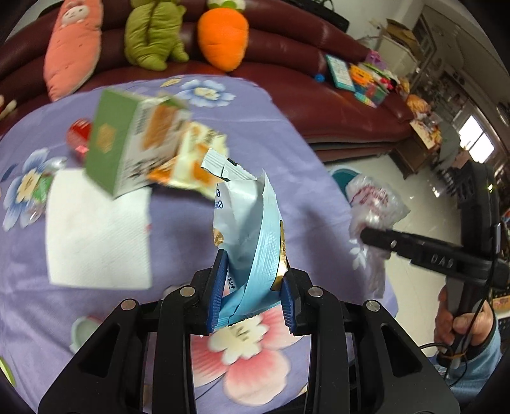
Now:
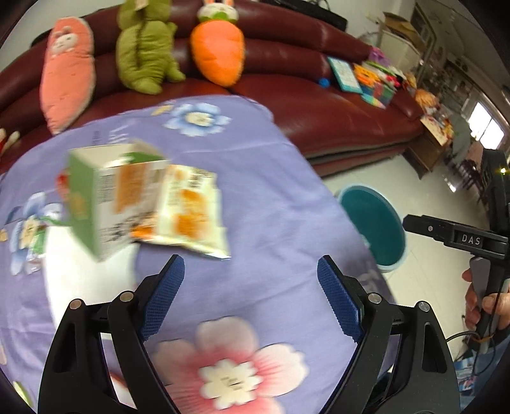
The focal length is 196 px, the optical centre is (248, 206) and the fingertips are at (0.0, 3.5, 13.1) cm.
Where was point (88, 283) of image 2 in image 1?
[98, 223]
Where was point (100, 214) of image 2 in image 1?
[129, 146]
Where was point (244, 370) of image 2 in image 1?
[251, 318]
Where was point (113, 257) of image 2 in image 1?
[129, 197]
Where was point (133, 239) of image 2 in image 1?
[148, 182]
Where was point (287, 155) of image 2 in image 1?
[287, 131]
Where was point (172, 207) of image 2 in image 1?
[190, 154]
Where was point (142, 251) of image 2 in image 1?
[154, 197]
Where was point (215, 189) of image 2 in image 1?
[225, 148]
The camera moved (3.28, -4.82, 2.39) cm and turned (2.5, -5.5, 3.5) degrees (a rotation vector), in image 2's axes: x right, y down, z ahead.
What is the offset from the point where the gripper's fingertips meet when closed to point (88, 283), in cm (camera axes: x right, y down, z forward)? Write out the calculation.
Same point in image 1: (98, 223)
Lens distortion: too large to triangulate
Depth by eye ≈ 14.4 cm
Right of the camera ≈ -17.0 cm
Down from the camera ≈ 8.1 cm
Offset = (right, down, depth) − fingertips = (-17.0, 8.1, 14.4) − (0.0, 3.5, 13.1) = (-17.0, 4.6, 1.3) cm
If I closed now, would that point be between the fingertips? no
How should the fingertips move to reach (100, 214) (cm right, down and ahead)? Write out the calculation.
Same point in image 1: (129, 146)
Lens distortion: too large to triangulate
Depth by eye ≈ 13.4 cm
Right of the camera ≈ -12.9 cm
Down from the camera ≈ 0.7 cm
Offset = (right, down, depth) − fingertips = (-12.9, 0.7, 13.4) − (0.0, 3.5, 13.1) = (-12.9, -2.8, 0.3) cm
If I closed now, would that point be between the fingertips? no
